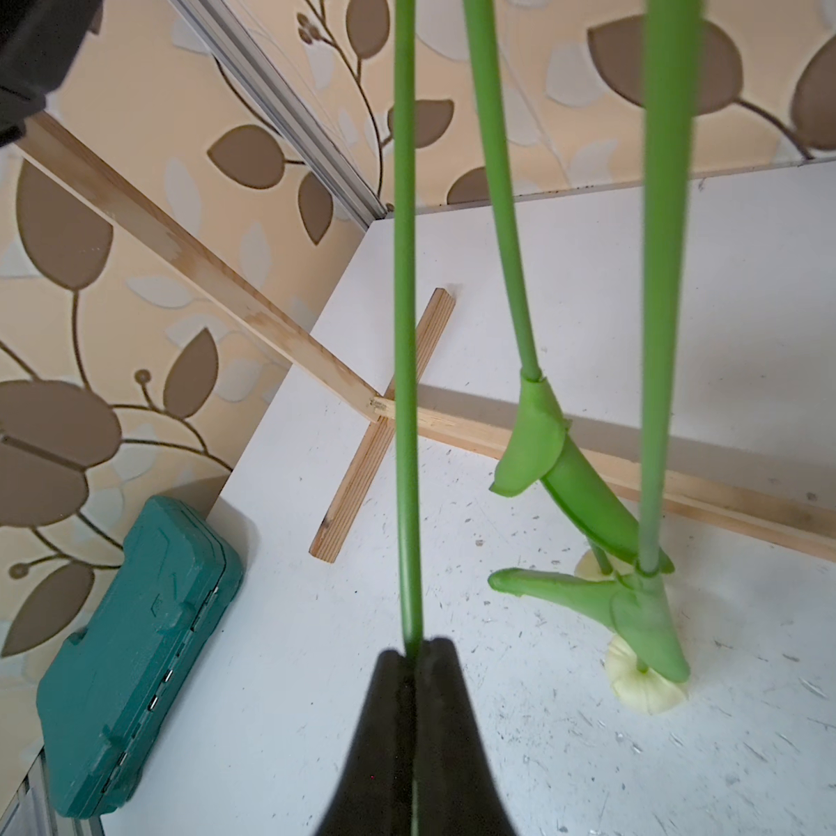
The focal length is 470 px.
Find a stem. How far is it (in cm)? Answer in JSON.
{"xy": [742, 102], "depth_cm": 32.2}
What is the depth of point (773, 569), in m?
0.24
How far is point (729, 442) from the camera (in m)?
0.28
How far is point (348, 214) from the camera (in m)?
0.69
